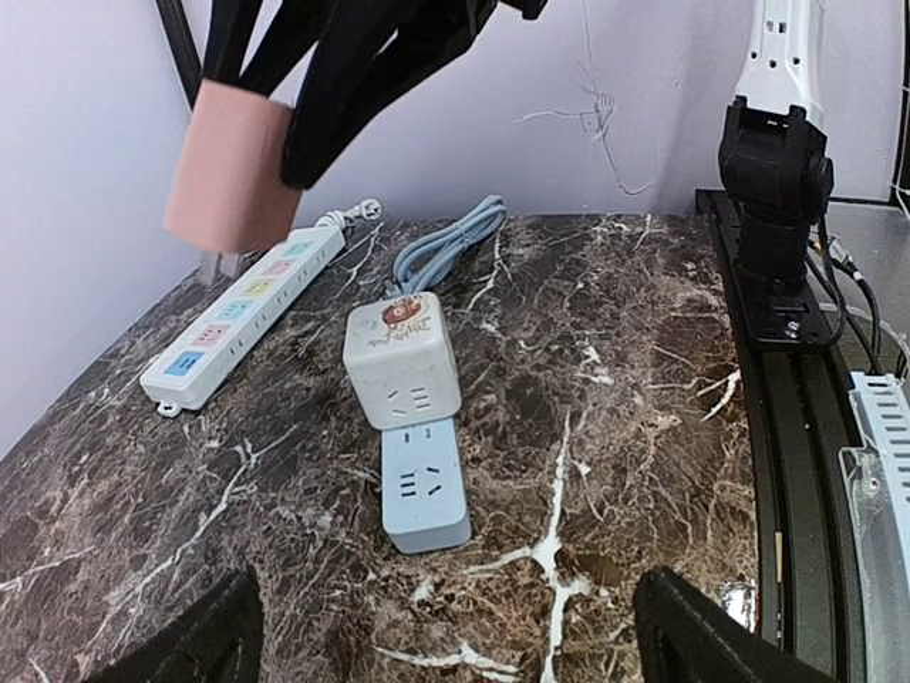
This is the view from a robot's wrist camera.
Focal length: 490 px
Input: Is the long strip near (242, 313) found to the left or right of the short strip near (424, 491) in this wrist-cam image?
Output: left
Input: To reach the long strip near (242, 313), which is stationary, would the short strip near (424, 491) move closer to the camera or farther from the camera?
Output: farther
